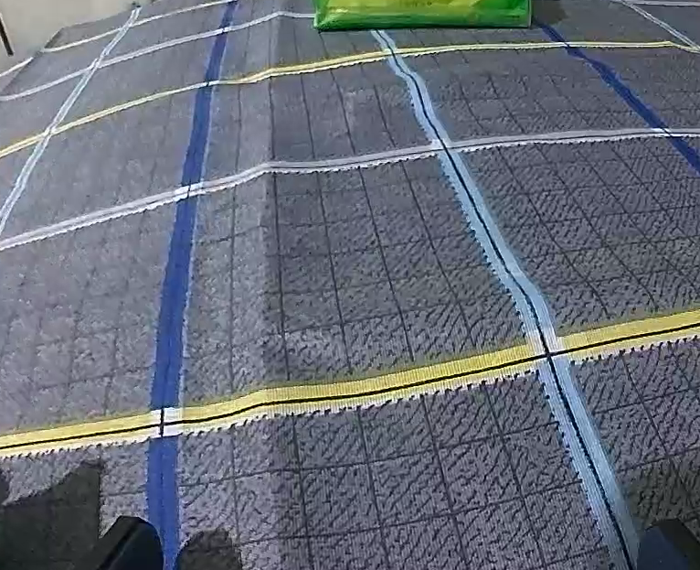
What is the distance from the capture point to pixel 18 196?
254 mm

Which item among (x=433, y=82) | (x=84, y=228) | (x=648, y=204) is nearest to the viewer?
(x=648, y=204)

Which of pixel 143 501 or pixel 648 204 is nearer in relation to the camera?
pixel 143 501

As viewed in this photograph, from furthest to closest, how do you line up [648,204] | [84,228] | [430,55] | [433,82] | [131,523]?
[430,55]
[433,82]
[84,228]
[648,204]
[131,523]

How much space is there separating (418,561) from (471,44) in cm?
28.7

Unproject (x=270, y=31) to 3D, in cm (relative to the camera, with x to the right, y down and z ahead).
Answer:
(-5.8, -17.7, 36.3)

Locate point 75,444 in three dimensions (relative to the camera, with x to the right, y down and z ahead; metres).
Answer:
(-0.079, 0.042, 0.142)

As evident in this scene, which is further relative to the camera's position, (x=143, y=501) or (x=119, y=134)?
(x=119, y=134)

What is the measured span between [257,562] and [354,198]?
0.131 m

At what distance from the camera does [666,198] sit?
0.616 feet

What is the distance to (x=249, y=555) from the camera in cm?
11.4

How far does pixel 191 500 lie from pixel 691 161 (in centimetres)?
22.6

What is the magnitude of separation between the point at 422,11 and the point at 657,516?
1.018 feet

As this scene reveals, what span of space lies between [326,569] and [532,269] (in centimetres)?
10.7

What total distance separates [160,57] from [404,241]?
0.919 ft

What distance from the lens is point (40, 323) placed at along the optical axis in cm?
18.0

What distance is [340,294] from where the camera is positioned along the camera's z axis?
0.169 meters

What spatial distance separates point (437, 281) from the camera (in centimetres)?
16.8

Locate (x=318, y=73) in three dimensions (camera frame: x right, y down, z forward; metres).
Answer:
(-0.019, -0.116, 0.293)

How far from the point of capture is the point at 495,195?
197mm

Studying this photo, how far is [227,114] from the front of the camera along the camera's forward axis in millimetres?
270

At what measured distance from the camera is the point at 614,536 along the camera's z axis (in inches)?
4.15

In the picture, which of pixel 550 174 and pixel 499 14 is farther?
pixel 499 14
